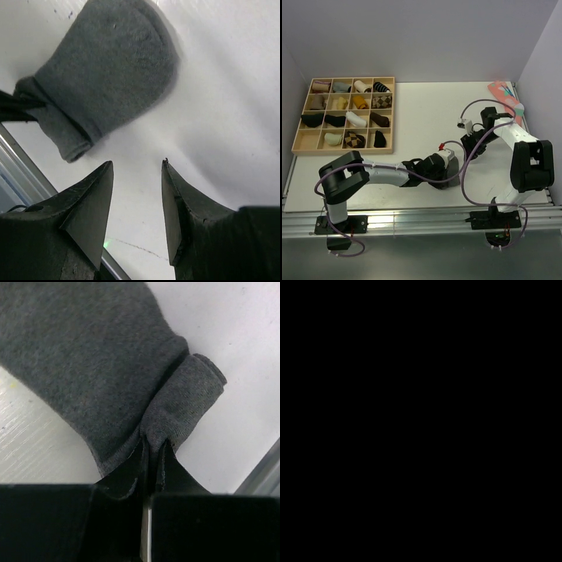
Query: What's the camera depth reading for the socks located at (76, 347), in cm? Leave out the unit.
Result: 13.2
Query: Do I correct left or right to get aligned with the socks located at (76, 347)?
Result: left
